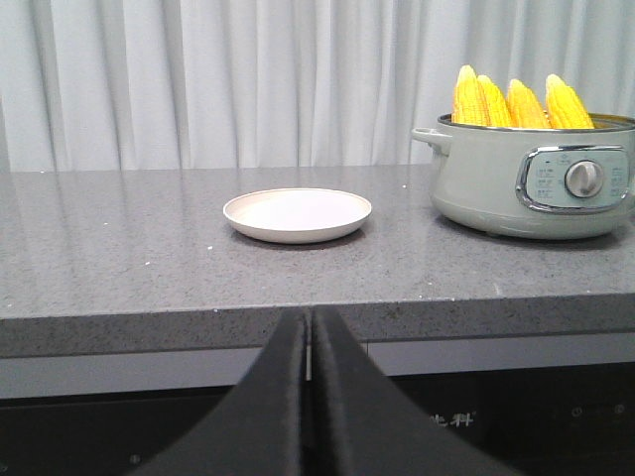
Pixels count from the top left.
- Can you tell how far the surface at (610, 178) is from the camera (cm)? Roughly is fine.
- 53 centimetres
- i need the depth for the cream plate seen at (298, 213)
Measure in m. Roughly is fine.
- 0.69 metres
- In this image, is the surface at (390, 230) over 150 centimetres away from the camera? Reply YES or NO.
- NO
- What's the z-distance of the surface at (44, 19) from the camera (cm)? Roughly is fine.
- 96 centimetres
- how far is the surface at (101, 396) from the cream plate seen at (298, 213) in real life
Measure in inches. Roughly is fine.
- 13 inches
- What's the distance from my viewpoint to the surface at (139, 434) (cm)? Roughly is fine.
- 48 centimetres
